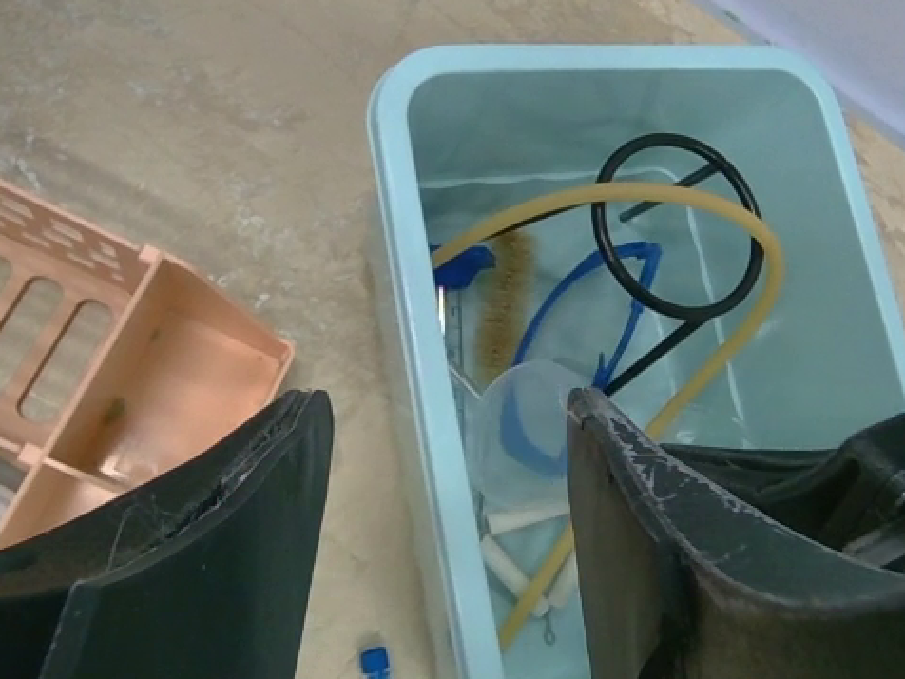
- the teal bin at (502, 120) distance (gripper tips): 22.1 centimetres
